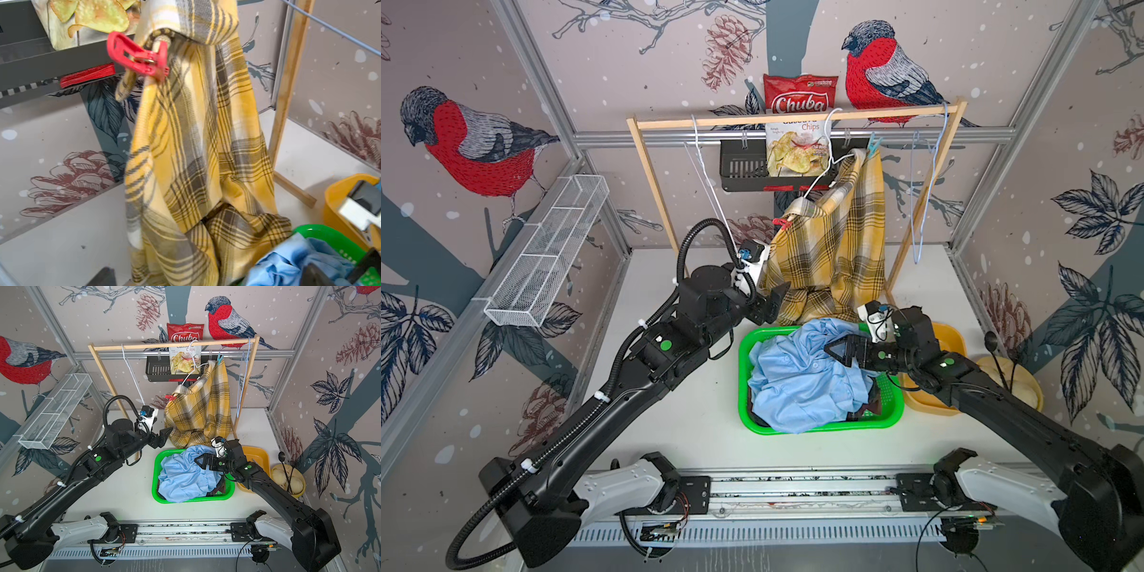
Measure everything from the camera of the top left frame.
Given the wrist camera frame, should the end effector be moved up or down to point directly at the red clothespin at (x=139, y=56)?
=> up
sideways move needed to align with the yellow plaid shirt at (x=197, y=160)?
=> 0.3 in left
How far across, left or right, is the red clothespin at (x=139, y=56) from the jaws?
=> 1.4 in left
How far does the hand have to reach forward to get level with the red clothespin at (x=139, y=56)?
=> approx. 2.8 in
